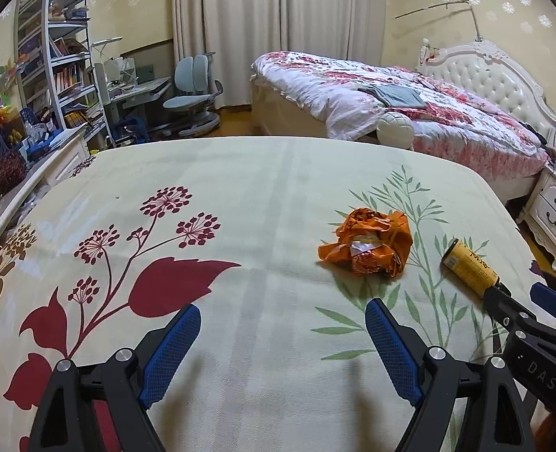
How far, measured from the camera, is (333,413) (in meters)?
0.093

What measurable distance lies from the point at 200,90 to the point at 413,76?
196.8cm

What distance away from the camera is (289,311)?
14.0 centimetres

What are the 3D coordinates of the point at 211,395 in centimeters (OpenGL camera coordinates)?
(-3.6, -8.9, -10.1)

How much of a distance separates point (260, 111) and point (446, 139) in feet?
5.135

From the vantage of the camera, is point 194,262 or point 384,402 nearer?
point 384,402

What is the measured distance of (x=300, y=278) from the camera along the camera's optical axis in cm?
15.8

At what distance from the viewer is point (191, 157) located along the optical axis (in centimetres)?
30.4

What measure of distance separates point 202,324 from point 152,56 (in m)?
2.902

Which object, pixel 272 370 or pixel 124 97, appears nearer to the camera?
pixel 272 370

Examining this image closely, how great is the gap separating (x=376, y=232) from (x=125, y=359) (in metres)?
0.147

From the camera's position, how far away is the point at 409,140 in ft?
1.556

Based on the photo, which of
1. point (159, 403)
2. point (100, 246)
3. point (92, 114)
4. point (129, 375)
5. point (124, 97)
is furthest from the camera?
point (124, 97)

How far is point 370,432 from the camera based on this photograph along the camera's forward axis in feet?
0.269

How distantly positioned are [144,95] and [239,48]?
1213mm

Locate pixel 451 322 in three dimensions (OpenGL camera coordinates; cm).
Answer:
(12.1, -6.5, -12.5)

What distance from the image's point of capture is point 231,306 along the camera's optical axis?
14.3 cm

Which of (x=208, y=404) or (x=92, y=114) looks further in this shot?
(x=92, y=114)

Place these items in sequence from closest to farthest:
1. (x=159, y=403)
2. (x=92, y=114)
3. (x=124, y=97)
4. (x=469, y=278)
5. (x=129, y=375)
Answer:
(x=129, y=375)
(x=159, y=403)
(x=469, y=278)
(x=92, y=114)
(x=124, y=97)

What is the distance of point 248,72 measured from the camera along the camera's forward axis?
7.423 ft

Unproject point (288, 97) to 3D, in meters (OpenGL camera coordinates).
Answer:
(0.043, 0.547, -0.919)

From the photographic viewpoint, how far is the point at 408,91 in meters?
0.583

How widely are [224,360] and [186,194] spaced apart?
0.175 m
